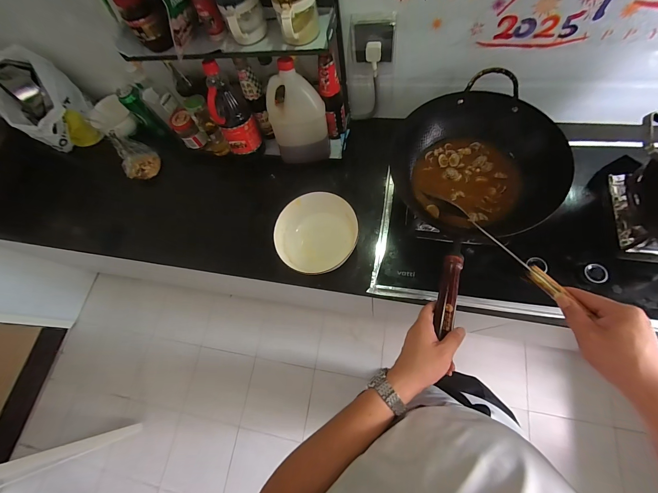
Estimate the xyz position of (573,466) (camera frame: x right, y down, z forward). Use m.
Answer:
(0.971, 0.872, 1.142)

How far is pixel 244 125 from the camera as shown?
74.7 centimetres

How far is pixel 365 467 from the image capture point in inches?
12.72

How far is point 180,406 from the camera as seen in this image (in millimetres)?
1377

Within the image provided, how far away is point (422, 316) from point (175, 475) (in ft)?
4.948

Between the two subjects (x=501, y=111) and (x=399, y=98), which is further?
(x=399, y=98)

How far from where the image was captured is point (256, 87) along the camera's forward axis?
28.69 inches

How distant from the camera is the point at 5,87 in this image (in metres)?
0.838

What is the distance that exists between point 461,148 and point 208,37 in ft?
2.055

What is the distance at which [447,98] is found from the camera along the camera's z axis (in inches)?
25.50

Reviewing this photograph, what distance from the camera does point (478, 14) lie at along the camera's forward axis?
1.852ft

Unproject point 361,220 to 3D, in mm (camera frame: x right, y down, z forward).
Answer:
(85, -67, 758)

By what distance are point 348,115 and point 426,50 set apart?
0.869 ft

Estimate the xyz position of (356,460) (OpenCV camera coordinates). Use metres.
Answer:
(0.032, 0.252, 0.338)

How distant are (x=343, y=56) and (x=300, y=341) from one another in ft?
3.908

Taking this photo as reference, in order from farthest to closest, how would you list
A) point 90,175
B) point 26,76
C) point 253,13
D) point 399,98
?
point 90,175, point 26,76, point 399,98, point 253,13

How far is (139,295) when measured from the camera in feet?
5.414

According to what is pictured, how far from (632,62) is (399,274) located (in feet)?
2.113

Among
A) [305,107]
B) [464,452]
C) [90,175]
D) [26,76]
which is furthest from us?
[90,175]

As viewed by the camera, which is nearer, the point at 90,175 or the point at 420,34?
the point at 420,34

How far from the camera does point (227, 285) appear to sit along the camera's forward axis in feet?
5.086

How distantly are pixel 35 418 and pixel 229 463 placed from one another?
1.110m

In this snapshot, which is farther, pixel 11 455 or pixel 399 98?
pixel 11 455
